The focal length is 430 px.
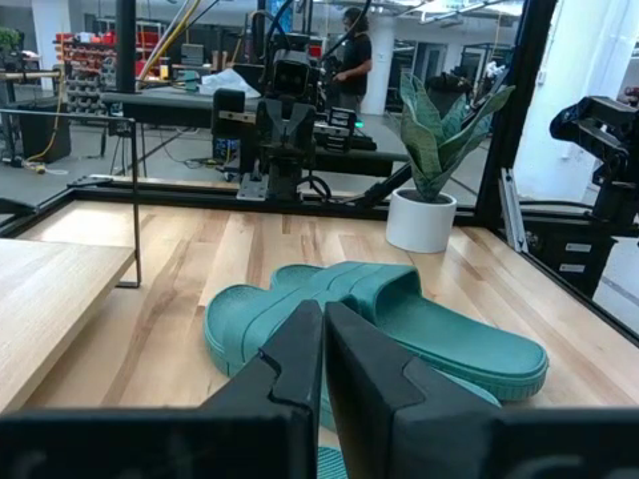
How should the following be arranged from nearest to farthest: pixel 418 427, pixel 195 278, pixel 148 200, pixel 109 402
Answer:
pixel 418 427
pixel 109 402
pixel 195 278
pixel 148 200

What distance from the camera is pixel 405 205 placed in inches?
25.59

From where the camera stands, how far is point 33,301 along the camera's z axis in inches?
13.23

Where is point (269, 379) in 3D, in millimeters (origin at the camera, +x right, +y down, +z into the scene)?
(-8, 21, 65)

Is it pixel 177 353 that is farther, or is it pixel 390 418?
pixel 177 353

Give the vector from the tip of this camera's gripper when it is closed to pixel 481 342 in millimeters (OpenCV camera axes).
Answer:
(135, 68, 267)

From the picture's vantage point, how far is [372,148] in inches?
43.05

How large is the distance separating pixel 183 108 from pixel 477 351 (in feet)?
3.10

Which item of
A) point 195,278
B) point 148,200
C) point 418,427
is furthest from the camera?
point 148,200

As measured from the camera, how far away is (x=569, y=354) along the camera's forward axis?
44.7cm

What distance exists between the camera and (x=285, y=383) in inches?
2.51

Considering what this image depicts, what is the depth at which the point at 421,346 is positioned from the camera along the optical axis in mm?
348

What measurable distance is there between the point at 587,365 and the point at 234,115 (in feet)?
2.01

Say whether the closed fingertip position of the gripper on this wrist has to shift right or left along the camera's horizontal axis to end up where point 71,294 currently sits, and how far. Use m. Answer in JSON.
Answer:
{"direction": "left", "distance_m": 0.213}

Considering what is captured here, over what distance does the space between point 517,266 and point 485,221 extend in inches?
6.87

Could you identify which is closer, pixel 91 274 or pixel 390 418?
pixel 390 418

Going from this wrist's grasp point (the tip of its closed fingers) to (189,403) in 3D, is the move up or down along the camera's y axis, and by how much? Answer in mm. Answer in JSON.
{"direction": "down", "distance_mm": 105}

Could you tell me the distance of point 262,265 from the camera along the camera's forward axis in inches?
21.69

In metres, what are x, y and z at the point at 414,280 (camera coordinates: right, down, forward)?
(0.089, 0.039, 0.418)

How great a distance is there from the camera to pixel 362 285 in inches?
14.33

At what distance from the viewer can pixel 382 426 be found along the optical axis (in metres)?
0.06

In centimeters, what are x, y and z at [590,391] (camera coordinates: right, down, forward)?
(23.8, 13.5, 39.8)

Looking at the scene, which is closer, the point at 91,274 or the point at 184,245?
the point at 91,274

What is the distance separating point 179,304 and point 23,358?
0.17 meters

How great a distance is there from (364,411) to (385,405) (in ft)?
0.04

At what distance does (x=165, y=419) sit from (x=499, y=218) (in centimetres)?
82.1

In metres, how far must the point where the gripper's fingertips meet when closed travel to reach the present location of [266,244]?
0.51
